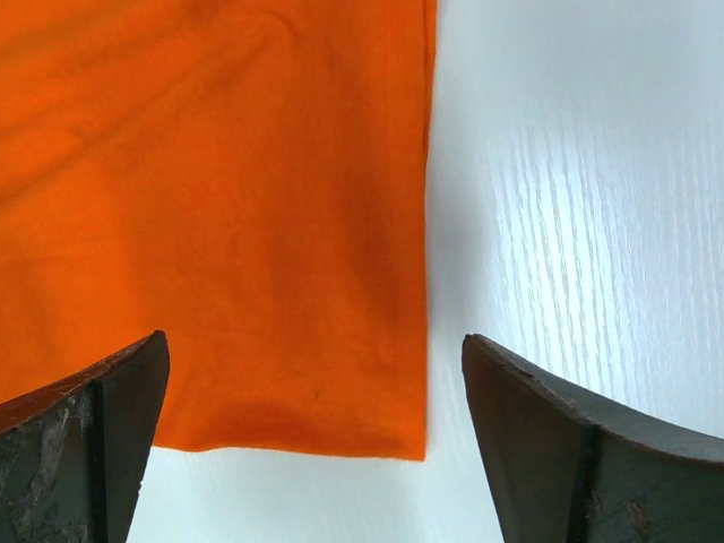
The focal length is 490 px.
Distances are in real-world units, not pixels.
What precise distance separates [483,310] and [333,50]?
0.122 metres

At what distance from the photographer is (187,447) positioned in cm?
23.8

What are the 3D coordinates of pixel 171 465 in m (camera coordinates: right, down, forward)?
(-0.098, 0.100, 0.244)

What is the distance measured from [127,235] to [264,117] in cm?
8.6

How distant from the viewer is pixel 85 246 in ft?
0.741

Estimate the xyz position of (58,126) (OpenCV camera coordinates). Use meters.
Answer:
(-0.142, -0.068, 0.217)

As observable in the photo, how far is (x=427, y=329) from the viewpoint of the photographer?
0.211 m

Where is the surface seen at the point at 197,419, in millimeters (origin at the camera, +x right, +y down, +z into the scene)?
(-81, 73, 234)

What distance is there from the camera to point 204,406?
23.3 cm

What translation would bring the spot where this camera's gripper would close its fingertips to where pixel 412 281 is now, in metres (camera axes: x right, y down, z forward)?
(0.035, -0.017, 0.060)

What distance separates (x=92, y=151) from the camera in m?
0.217

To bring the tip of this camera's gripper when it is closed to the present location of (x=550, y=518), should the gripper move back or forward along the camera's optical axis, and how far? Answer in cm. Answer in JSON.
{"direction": "back", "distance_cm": 5.3}

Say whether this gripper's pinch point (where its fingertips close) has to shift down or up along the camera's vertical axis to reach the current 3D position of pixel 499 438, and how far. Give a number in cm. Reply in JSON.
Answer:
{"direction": "down", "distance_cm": 1.9}

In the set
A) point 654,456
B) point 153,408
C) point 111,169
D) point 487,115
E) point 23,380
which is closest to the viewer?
point 654,456

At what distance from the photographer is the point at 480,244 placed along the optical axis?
0.202 m

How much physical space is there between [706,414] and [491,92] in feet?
0.503

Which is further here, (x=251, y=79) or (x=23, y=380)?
(x=23, y=380)

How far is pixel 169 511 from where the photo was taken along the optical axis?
249mm

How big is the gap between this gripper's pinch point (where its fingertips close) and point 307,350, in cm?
7.4

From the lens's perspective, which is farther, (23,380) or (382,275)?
(23,380)

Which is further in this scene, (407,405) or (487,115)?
(407,405)

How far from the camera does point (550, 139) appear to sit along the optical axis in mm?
191

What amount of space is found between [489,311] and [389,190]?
6.5 centimetres

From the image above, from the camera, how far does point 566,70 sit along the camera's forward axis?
0.186 metres

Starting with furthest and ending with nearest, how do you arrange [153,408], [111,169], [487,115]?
1. [111,169]
2. [487,115]
3. [153,408]

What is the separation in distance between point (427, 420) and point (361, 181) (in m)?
0.109

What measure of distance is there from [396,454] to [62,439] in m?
0.166
